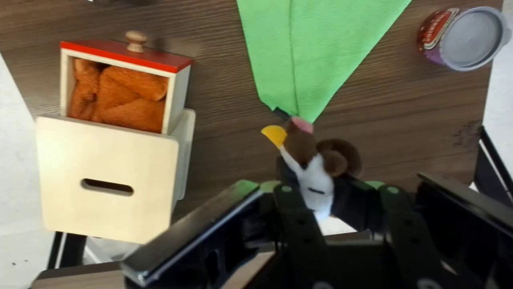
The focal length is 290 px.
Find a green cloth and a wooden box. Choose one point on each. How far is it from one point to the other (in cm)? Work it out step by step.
Green cloth: pixel (312, 37), depth ≈ 36.9 cm
Wooden box: pixel (114, 167), depth ≈ 31.9 cm
Offset across the image ≈ 27.5 cm
Depth offset = 36.9 - 31.9 = 5.0 cm
Distance = √(offset across the image² + depth offset²) = √(27.5² + 5.0²) = 28.0 cm
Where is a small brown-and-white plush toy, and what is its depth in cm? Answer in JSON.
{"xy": [326, 159], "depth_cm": 15.6}
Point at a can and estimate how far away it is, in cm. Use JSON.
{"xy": [463, 35], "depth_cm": 32.7}
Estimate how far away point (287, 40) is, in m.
0.371
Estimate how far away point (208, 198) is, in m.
0.477
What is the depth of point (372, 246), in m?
0.095
